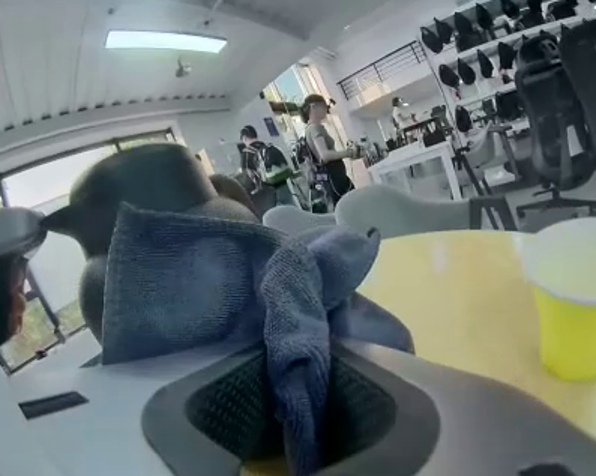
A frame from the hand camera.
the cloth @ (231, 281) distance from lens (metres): 0.11
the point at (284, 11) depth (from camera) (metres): 2.00
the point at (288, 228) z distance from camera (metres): 1.18
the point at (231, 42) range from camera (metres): 2.29
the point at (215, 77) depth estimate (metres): 2.96
